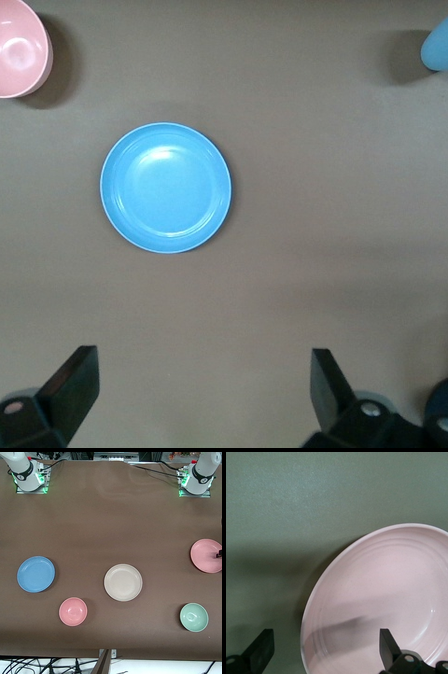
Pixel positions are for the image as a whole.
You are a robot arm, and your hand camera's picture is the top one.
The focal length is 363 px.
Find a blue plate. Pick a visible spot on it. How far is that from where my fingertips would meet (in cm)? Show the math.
Where the fingertips would meet: pixel (208, 356), depth ≈ 16.4 cm
Blue plate: pixel (166, 186), depth ≈ 56.5 cm
Forward = object depth - fingertip depth = 56.5 - 16.4 = 40.1 cm
Right of the fingertips ≈ -9.1 cm
Down from the fingertips ≈ -12.0 cm
Distance = √(forward² + right² + down²) = √(40.1² + (-9.1)² + (-12.0)²) = 42.8 cm
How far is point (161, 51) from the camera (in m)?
0.537
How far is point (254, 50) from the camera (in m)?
0.538
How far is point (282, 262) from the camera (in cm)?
59.5
